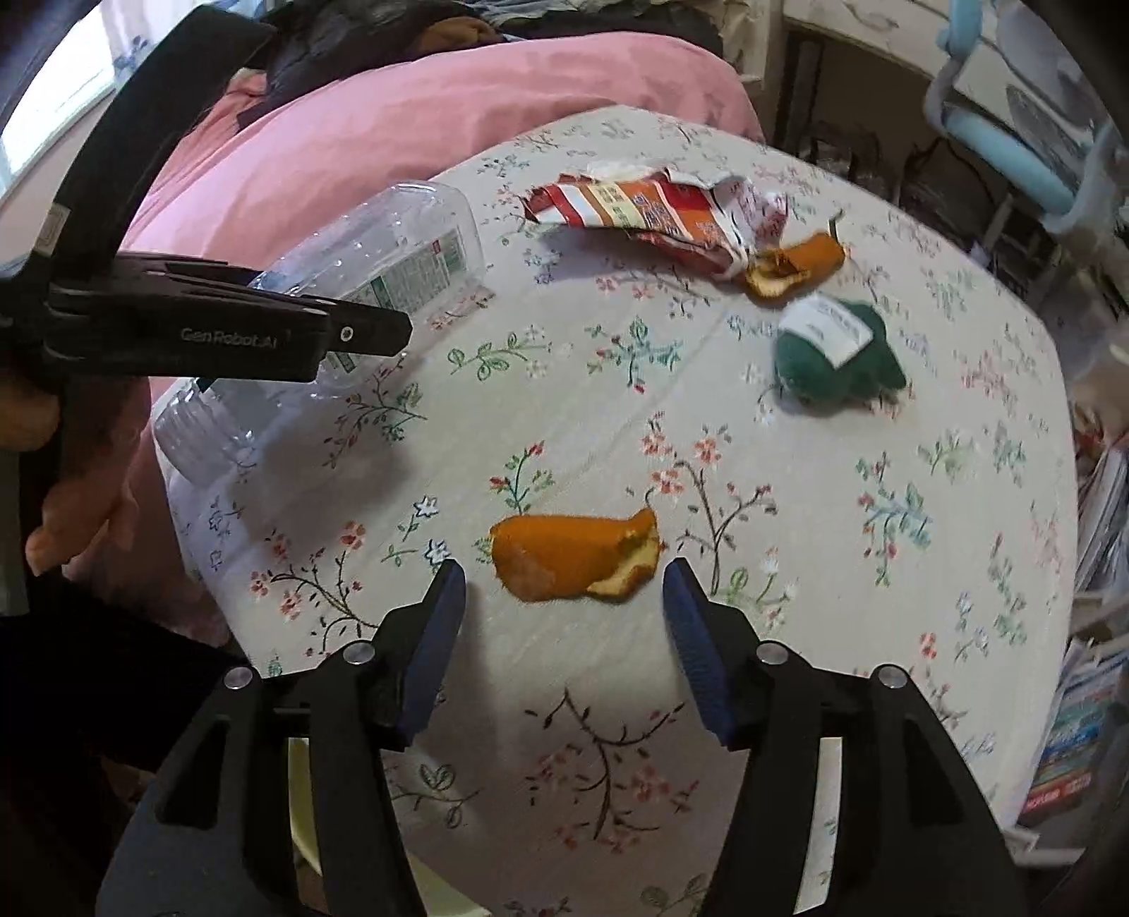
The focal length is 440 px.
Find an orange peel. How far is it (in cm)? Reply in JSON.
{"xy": [574, 555], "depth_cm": 11.1}
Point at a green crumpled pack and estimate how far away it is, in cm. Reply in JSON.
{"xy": [832, 353], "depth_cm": 14.0}
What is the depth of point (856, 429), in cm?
15.0
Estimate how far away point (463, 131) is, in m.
0.278
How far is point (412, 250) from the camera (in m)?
0.146
